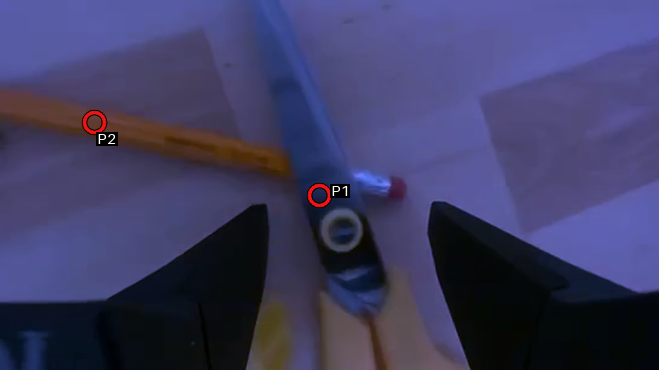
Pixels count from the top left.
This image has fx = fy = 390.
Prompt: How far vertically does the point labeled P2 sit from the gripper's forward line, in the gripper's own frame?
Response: The up/down offset of the point labeled P2 from the tool axis, in the gripper frame, is 2.9 centimeters up.

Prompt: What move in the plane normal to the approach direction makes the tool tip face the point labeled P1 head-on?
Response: For a straight-on approach to the point labeled P1, shift the end effector 0.5 centimeters left and 1.0 centimeters up.

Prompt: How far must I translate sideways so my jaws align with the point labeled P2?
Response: Centering the tool tip on the point labeled P2 calls for a sideways translation of 6.2 centimeters left.

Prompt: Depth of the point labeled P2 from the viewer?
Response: The estimated depth of the point labeled P2 from the camera is 9.7 centimeters.

